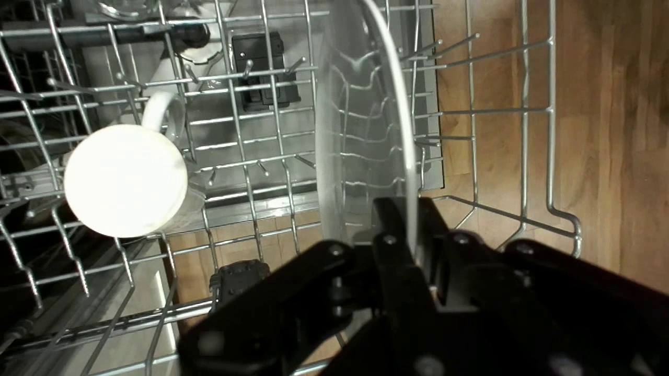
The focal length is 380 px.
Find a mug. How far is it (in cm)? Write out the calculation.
Position in the image: (133, 186)
Edges: (116, 124), (150, 233)
Size in pixels = sqrt((150 - 116)^2 + (233 - 124)^2) = 114 px
Real size ≈ 8.2 cm
Depth = focal length * real size / size in pixels = 380 * 8.2 / 114 = 27.3 cm
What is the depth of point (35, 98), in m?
0.320
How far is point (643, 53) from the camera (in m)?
1.216
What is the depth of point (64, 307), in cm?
37.9
